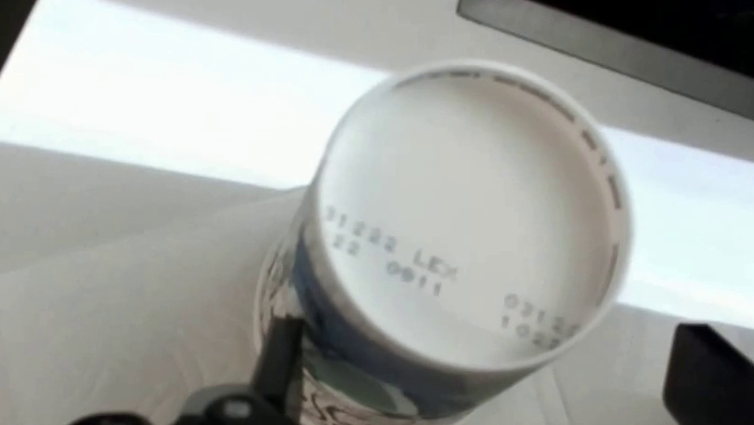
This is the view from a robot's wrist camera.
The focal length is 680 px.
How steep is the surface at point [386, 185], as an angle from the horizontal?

Roughly 4 deg

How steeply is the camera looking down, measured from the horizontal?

Roughly 70 deg

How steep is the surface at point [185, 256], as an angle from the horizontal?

Roughly 0 deg

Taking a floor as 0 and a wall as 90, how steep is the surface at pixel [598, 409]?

Roughly 0 deg

